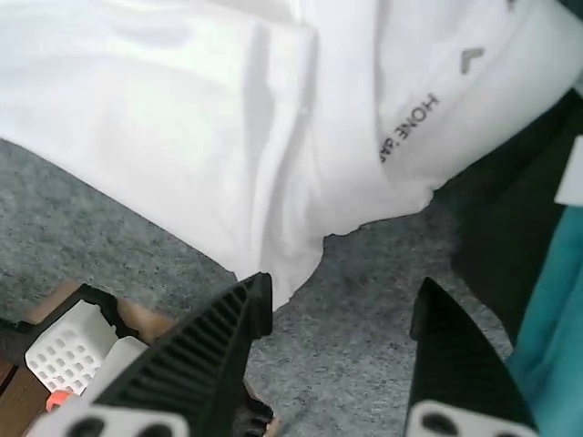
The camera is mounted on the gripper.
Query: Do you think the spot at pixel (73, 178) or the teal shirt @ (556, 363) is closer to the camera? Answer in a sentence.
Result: Depth-wise, of the spot at pixel (73, 178) and the teal shirt @ (556, 363), the nearer is the teal shirt @ (556, 363).
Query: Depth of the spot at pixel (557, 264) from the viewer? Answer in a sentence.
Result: The distance from the camera to the spot at pixel (557, 264) is 9.9 centimeters.
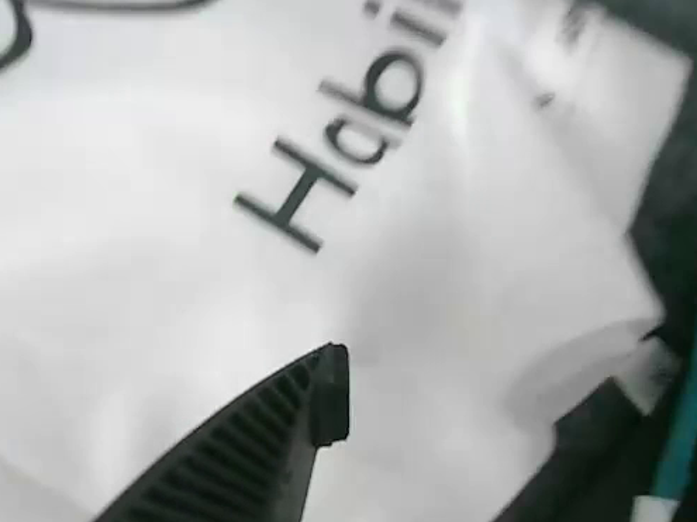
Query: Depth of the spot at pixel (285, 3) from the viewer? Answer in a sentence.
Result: The distance from the camera to the spot at pixel (285, 3) is 12.7 centimeters.
